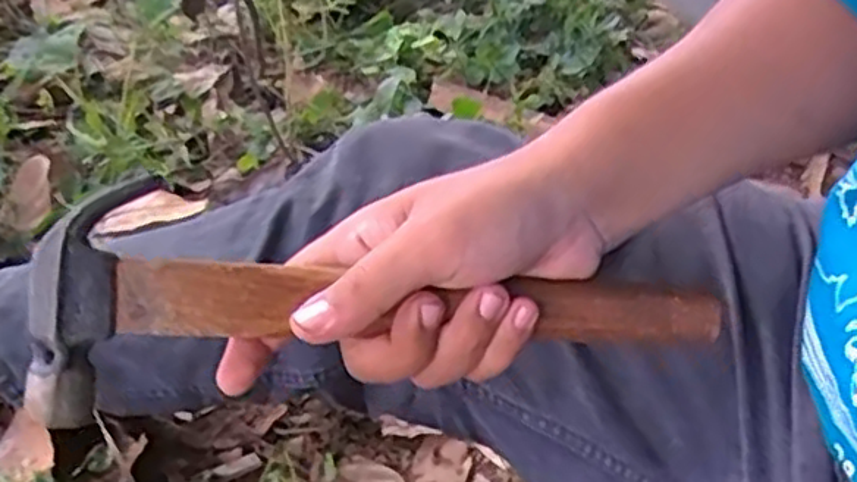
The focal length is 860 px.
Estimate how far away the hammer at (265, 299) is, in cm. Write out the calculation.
Edge pixels: (23, 401), (724, 308)
Actual size across the view ≈ 28.8 cm
Size in the image = sqrt((724 - 23)^2 + (401 - 308)^2) = 707 px
Depth = focal length * actual size / size in the image = 860 * 28.8 / 707 = 35.0 cm
